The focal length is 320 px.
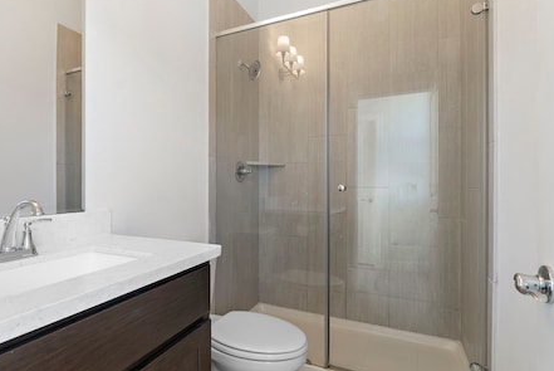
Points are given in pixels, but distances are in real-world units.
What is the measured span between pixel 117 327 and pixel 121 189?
0.75m

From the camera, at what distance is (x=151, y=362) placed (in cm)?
73

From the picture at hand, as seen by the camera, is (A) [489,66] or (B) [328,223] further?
(B) [328,223]

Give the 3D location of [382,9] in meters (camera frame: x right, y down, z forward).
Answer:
(0.60, -1.01, 1.86)

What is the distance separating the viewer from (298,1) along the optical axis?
8.11 ft

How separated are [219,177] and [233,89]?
22.9 inches

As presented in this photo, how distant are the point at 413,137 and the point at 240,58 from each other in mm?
1186

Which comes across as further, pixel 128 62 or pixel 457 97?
pixel 457 97

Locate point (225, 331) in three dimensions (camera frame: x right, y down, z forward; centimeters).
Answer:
(-23, 62, 137)

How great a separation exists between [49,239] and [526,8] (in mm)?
1719

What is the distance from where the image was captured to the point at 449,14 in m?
1.72

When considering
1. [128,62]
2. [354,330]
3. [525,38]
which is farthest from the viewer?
[354,330]

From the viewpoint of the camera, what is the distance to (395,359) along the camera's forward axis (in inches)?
72.5

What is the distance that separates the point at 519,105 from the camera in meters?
1.16

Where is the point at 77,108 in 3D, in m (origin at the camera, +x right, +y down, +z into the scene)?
(-0.73, -0.28, 1.11)

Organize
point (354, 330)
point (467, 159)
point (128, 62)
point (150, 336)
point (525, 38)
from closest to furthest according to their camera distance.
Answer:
point (150, 336)
point (525, 38)
point (128, 62)
point (467, 159)
point (354, 330)

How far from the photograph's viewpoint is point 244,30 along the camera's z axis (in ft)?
6.74

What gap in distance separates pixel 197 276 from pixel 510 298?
45.9 inches

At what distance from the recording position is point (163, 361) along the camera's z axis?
77 cm

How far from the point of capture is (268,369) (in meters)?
1.23

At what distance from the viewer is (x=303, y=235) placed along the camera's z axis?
2.19 m

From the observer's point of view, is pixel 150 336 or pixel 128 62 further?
pixel 128 62

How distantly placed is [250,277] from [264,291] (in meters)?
0.16
